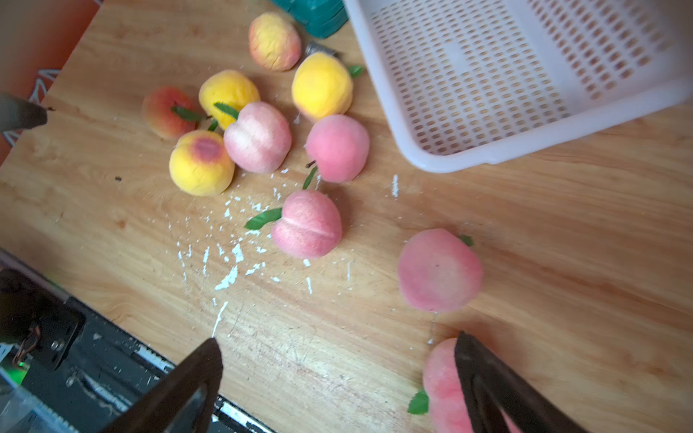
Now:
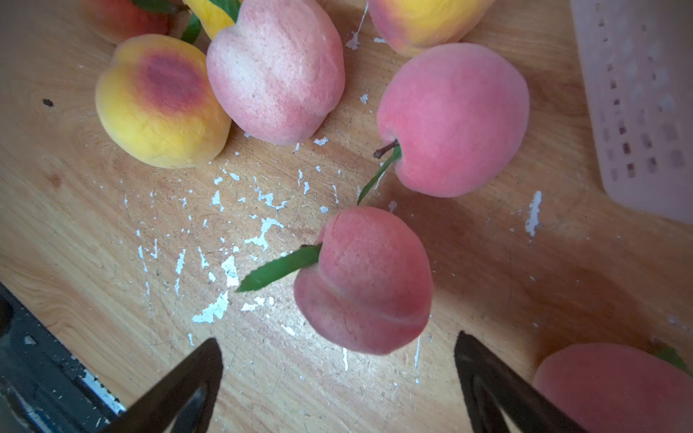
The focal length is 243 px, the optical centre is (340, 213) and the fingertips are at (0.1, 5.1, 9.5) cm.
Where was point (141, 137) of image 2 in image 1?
[192, 176]
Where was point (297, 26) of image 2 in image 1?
[264, 118]
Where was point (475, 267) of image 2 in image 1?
[371, 218]
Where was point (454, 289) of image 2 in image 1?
[363, 232]
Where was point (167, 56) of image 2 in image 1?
[204, 138]
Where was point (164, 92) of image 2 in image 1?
[204, 154]
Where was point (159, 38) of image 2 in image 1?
[200, 131]
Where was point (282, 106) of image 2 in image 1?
[260, 151]
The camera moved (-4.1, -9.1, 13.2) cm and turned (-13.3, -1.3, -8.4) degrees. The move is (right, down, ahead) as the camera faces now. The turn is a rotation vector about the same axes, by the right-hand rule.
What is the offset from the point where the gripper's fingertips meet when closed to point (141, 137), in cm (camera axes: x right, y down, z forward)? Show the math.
Same point in image 1: (192, 176)
Lens distortion: small
Corrected for the turn = (192, 176) rotated by (13.3, 1.3, 8.4) degrees = (200, 93)
Shift in x = 200 − 141 = 59 px
Pixels from centre = 200 − 340 = -140 px
Depth = (focal length × move right − pixels from centre × move ahead) / shift = (243 × (-4.1) − (-140) × 13.2) / 59 = (-996.3 − (-1848)) / 59 = 851.7 / 59 = 14.4 cm
Right of the camera ≈ -11.8 cm
Down from the camera ≈ -4.2 cm
From the fingertips = (right, down, depth) − fingertips = (-11.8, -4.2, 14.4) − (0.1, 5.1, 9.5) = (-11.9, -9.3, 4.9) cm
Between the fingers? no
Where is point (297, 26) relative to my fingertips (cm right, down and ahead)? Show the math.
Same point in image 1: (264, 118)
Lens distortion: small, but non-square pixels can throw off triangulation
Estimated depth ≈ 12.1 cm
Right of the camera ≈ -2.1 cm
Down from the camera ≈ -8.7 cm
From the fingertips = (right, down, depth) − fingertips = (-2.1, -8.7, 12.1) − (0.1, 5.1, 9.5) = (-2.2, -13.8, 2.6) cm
Between the fingers? no
